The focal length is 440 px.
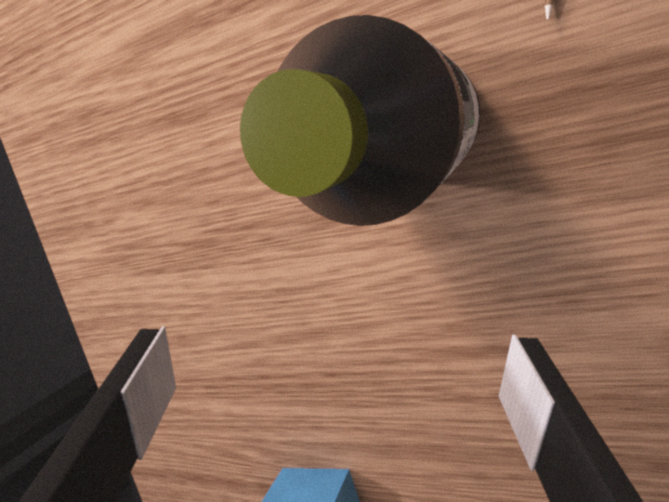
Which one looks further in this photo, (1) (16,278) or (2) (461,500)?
(1) (16,278)

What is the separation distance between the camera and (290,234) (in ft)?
0.985

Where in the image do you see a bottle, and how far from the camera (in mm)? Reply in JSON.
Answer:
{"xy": [329, 125], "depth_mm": 104}

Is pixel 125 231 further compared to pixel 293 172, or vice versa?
pixel 125 231

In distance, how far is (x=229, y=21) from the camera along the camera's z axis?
272mm

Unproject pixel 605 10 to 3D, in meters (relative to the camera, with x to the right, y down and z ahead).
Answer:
(0.126, -0.112, 0.206)

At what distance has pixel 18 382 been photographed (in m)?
2.067

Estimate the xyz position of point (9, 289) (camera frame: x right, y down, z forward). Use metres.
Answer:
(-1.381, 0.164, 1.884)

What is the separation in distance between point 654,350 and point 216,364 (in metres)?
0.297

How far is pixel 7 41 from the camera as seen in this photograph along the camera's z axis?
0.338 meters

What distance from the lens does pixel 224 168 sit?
30.3 centimetres

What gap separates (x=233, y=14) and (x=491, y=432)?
310 millimetres

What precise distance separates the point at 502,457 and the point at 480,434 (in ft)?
0.067

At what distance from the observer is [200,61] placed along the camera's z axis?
287 millimetres

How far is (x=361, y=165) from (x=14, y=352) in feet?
7.977

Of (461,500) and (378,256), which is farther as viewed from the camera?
(461,500)

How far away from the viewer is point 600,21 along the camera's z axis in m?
0.208

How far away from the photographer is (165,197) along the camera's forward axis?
0.328 meters
